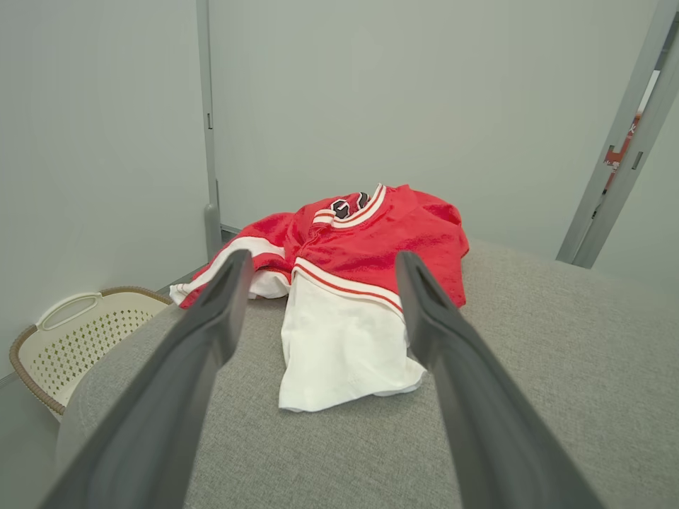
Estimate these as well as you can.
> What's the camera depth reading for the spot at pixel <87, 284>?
64.9 cm
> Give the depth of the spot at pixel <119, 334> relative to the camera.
73.3 cm
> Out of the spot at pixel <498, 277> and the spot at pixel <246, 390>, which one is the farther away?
the spot at pixel <498, 277>
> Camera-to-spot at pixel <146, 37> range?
58.9 cm
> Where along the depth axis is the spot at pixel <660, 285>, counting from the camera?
76.2 cm
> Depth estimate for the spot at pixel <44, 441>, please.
59.0 cm
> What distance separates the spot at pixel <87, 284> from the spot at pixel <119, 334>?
14.6 cm
